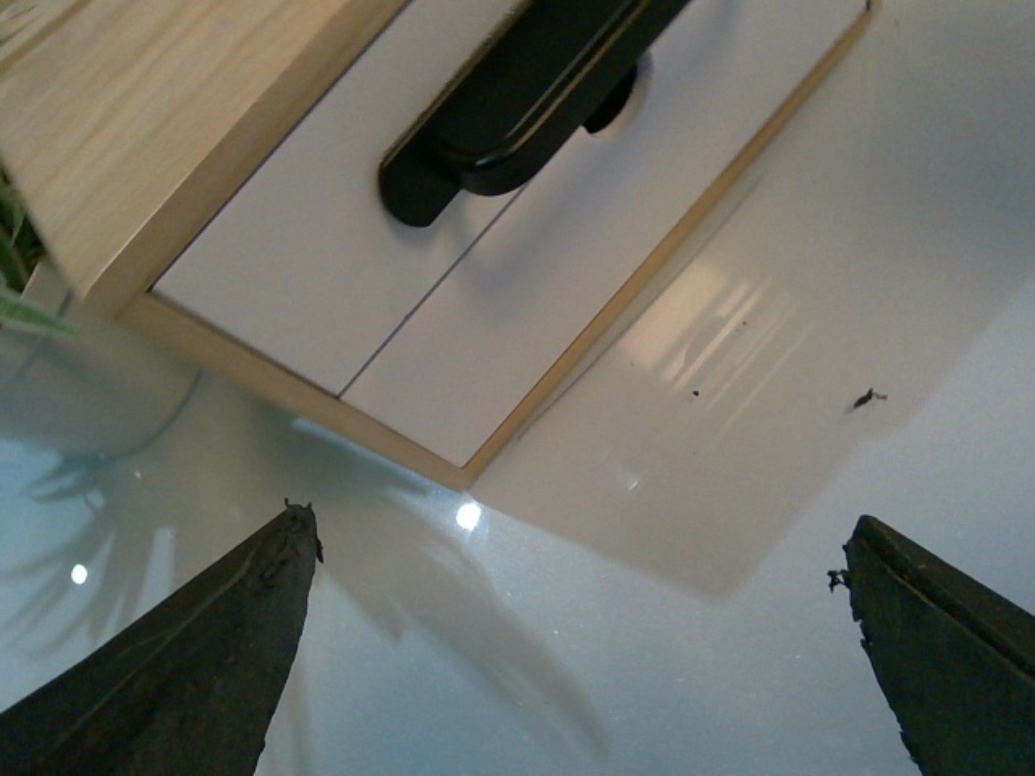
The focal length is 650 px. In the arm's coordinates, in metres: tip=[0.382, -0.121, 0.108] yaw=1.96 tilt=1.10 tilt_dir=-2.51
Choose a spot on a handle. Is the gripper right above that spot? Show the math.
Handle: pixel (518, 97)
Spot straight below the gripper: (734, 679)
Offset right in the image ≈ -0.020 m
Offset up in the image ≈ 0.146 m
Image right, in the arm's axes = (cos(yaw), sin(yaw)) = (cos(1.96), sin(1.96)) = (-0.379, 0.925)
Image up, in the arm's axes = (-sin(yaw), cos(yaw)) = (-0.925, -0.379)
Move = offset right × image right + offset up × image up = -0.020 × (-0.379, 0.925) + 0.146 × (-0.925, -0.379) = (-0.127, -0.074) m
Goal = tip + move = (0.382, -0.121) + (-0.127, -0.074) = (0.255, -0.195) m
Distance to move = √((-0.127)² + (-0.074)²) = 0.147 m
Lined up (within 0.02 m)? 0.147 ≥ 0.02, so no
